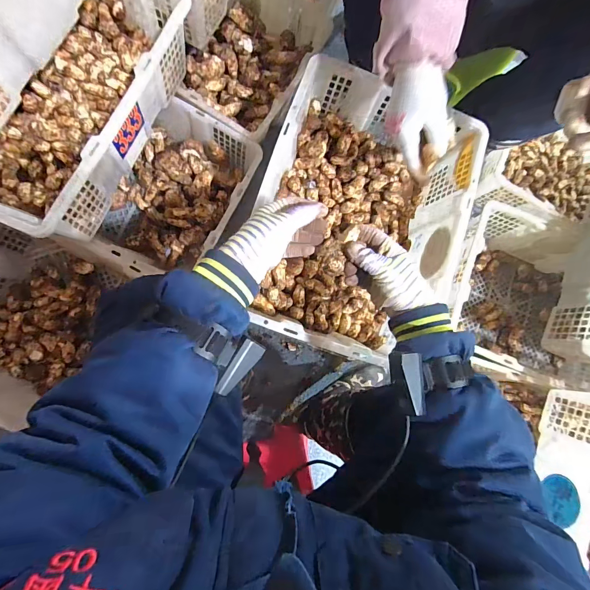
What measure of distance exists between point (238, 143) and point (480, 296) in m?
0.76

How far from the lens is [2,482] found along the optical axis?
0.22m

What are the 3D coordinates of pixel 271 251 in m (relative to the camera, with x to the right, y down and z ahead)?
(-0.026, -0.049, 0.377)

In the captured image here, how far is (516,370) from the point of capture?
0.78 metres

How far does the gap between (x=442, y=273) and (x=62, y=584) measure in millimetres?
598

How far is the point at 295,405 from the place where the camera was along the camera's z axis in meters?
0.86

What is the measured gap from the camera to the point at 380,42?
458mm

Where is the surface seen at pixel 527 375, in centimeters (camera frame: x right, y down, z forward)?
(53.7, 18.6, 77.5)

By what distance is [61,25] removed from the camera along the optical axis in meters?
0.52

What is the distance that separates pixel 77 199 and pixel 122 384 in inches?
16.63

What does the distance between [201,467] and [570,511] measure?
2.244 feet

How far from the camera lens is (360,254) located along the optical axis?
418 millimetres

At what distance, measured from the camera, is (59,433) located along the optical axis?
0.26m

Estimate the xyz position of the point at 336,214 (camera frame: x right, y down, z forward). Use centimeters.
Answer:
(8.3, -16.0, 66.9)

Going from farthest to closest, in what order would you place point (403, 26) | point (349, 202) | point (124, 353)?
point (349, 202), point (403, 26), point (124, 353)

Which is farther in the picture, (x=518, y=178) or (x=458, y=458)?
(x=518, y=178)

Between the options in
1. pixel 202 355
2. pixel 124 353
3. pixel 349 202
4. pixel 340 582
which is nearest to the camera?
pixel 340 582

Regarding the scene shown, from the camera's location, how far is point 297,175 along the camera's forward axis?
26.20 inches

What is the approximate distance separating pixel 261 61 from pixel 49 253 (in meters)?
0.73

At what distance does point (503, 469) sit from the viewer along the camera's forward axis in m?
0.32

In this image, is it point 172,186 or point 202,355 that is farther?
point 172,186

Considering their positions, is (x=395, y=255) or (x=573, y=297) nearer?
(x=395, y=255)

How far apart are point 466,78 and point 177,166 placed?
0.79 metres
